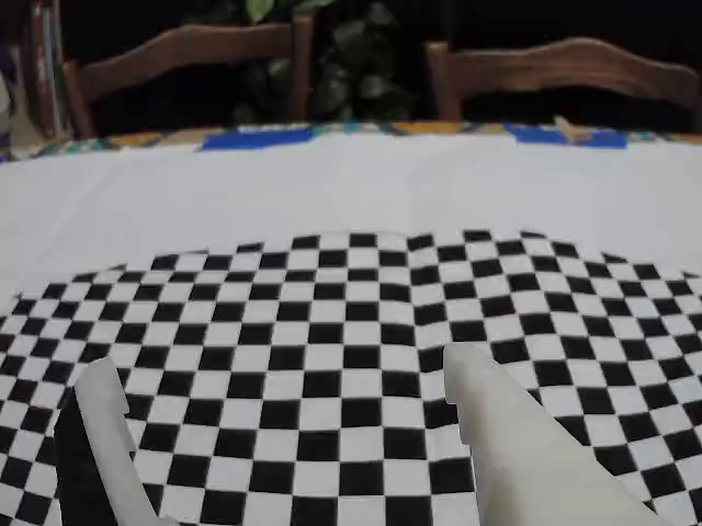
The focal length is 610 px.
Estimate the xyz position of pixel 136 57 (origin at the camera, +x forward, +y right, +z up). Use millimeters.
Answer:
(746, -371, 289)

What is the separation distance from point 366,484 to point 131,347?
0.564 feet

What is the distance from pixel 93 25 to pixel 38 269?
896 millimetres

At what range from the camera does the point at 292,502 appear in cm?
24.0

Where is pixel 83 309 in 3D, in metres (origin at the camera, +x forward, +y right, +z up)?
(0.358, -0.211, -0.035)

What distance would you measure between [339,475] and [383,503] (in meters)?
0.03

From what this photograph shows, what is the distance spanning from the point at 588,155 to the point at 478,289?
274 mm

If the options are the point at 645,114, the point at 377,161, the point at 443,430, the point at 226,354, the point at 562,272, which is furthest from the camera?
the point at 645,114

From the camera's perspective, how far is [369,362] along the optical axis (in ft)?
1.05

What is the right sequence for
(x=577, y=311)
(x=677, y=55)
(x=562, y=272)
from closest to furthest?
(x=577, y=311)
(x=562, y=272)
(x=677, y=55)

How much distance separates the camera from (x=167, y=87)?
1073 millimetres

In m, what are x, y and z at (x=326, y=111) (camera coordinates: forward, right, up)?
(1.050, -0.122, 0.264)

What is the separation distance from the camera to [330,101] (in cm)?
102.8

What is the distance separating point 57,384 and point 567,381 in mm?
291

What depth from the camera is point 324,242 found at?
427 mm

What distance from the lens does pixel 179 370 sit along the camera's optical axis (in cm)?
31.3

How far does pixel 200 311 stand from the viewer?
0.36 m

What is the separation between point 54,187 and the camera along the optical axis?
531 mm

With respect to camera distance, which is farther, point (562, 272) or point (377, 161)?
point (377, 161)

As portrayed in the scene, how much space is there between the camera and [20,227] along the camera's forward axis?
46.0 centimetres

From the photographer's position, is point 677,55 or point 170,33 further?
point 677,55

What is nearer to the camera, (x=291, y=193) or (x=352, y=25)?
(x=291, y=193)

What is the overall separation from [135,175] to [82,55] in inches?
31.45
